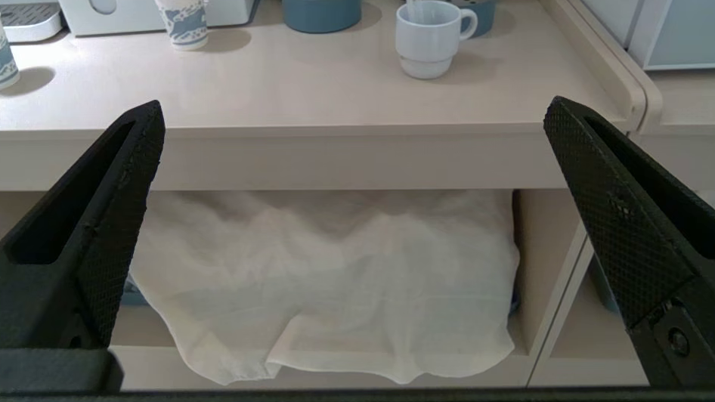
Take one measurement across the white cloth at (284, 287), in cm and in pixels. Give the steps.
Actual size ≈ 64.3 cm
Opposite edges: (140, 288), (512, 287)
Apparent size = √((512 − 140)² + (288 − 287)²) = 372 px
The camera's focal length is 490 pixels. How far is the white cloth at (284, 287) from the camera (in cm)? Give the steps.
Depth = focal length × actual size ÷ apparent size = 490 × 64.3 ÷ 372 = 84.7 cm
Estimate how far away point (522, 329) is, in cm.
83.8
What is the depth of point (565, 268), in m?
0.679
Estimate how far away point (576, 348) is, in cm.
82.5
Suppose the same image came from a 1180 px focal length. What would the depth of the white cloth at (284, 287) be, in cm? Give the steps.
Depth = focal length × actual size ÷ apparent size = 1180 × 64.3 ÷ 372 = 204.0 cm
